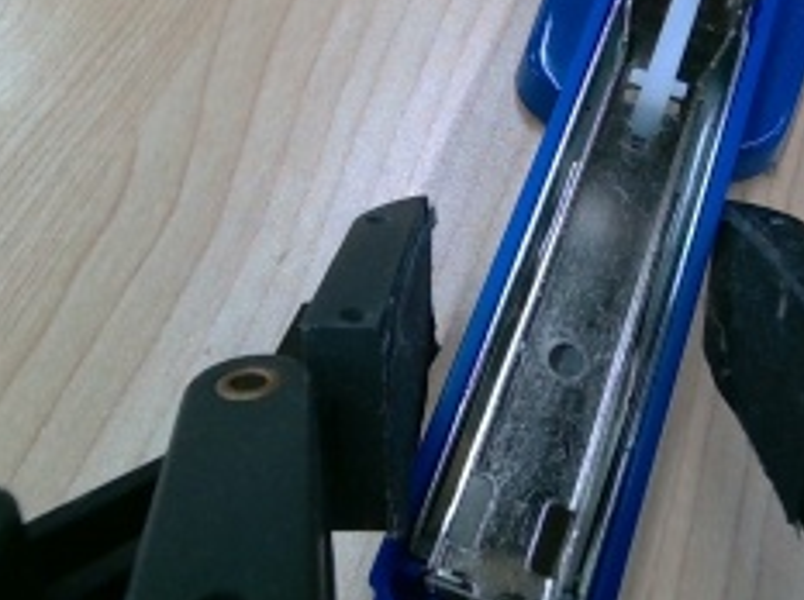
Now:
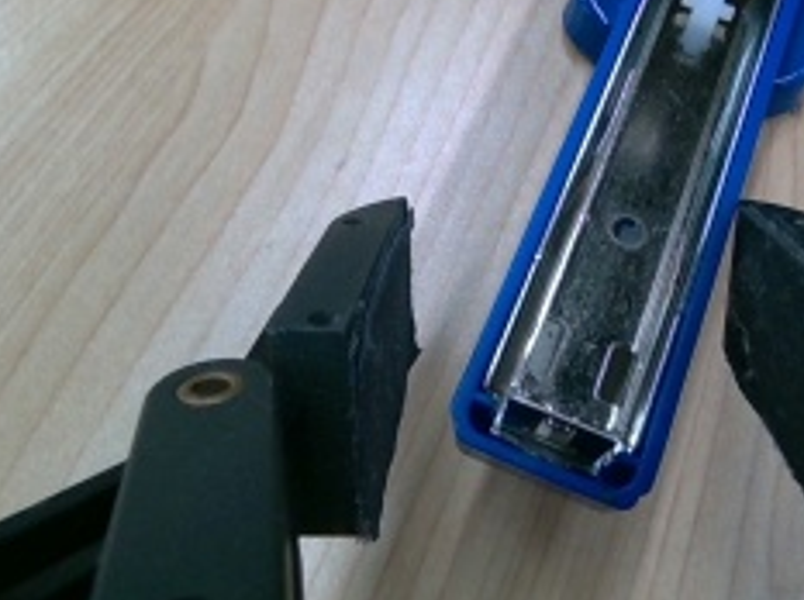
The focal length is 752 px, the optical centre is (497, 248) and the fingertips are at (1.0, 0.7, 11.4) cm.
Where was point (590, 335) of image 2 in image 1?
[521, 492]
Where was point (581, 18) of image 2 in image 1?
[532, 82]
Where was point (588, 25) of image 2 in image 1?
[539, 89]
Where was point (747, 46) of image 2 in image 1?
[704, 122]
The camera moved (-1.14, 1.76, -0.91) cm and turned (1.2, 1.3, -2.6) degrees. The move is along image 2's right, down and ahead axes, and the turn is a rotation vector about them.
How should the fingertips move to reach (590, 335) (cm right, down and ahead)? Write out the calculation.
In image 1: (521, 492)
Lens distortion: small
Corrected for the turn = (521, 492) rotated by (-1.2, -1.3, 2.6) degrees = (493, 510)
Shift in y = 510 - 335 = 175 px
Pixels from centre = 510 - 248 = 262 px
Depth = (focal length * move down - pixels from centre * move ahead) / shift = (752 * 1.76 - 262 * (-0.91)) / 175 = (1323.52 - (-238.42)) / 175 = 1561.94 / 175 = 8.9 cm
Right of the camera = (x - centre x) * depth / focal length = (590 - 497) * 8.9 / 752 = 1.1 cm
Down from the camera = (y - centre y) * depth / focal length = (335 - 248) * 8.9 / 752 = 1.0 cm
From the fingertips = (right, down, depth) - fingertips = (1.1, 1.0, 8.9) - (1.0, 0.7, 11.4) = (0.1, 0.3, -2.5) cm
Between the fingers? yes
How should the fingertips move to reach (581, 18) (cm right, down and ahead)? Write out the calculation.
In image 1: (532, 82)
Lens distortion: small
Corrected for the turn = (532, 82) rotated by (-1.2, -1.3, 2.6) degrees = (522, 100)
Shift in y = 100 - 18 = 82 px
Pixels from centre = 100 - 248 = -148 px
Depth = (focal length * move down - pixels from centre * move ahead) / shift = (752 * 1.76 - (-148) * (-0.91)) / 82 = (1323.52 - 134.68) / 82 = 1188.84 / 82 = 14.5 cm
Right of the camera = (x - centre x) * depth / focal length = (581 - 497) * 14.5 / 752 = 1.6 cm
Down from the camera = (y - centre y) * depth / focal length = (18 - 248) * 14.5 / 752 = -4.4 cm
From the fingertips = (right, down, depth) - fingertips = (1.6, -4.4, 14.5) - (1.0, 0.7, 11.4) = (0.6, -5.1, 3.1) cm
Between the fingers? no
